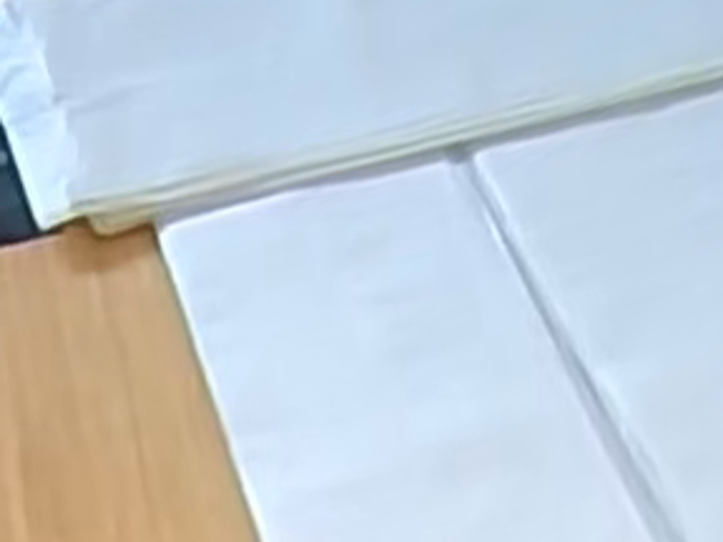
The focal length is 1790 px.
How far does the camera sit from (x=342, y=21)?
48.6 centimetres

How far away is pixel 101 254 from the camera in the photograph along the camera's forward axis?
444 mm

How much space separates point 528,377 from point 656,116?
101mm

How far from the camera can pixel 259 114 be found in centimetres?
46.5

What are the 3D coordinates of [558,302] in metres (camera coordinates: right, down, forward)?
(0.048, 0.008, 0.437)

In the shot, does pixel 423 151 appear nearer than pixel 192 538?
No

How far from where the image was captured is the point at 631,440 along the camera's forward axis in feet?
1.354

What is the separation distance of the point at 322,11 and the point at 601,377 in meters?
0.134

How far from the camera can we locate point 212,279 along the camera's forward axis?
0.442 meters

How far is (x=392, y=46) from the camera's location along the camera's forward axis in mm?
483

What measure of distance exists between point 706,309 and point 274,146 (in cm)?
11.7

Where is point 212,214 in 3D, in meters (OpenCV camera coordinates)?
(-0.038, -0.014, 0.454)

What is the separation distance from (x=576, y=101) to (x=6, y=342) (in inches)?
6.58

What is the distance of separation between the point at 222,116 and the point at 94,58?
0.041 meters

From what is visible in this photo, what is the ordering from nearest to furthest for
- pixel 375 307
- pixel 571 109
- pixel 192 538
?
1. pixel 192 538
2. pixel 375 307
3. pixel 571 109

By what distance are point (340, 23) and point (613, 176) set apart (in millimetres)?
86

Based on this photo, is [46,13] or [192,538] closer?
[192,538]

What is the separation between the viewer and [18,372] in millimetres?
423

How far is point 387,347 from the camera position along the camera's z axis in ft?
1.410

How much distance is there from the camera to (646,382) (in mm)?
423

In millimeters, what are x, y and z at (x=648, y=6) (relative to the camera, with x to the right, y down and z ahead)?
(82, -76, 507)

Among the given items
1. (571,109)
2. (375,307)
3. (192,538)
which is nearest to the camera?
(192,538)
